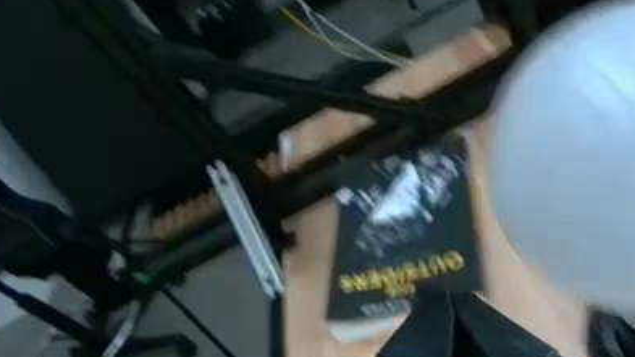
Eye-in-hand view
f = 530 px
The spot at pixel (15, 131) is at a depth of 2.63 metres.
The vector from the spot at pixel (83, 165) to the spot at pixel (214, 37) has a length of 1.16 metres.
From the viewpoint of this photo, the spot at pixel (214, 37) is 3.43 metres away.
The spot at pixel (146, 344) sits 1.90 metres from the camera.
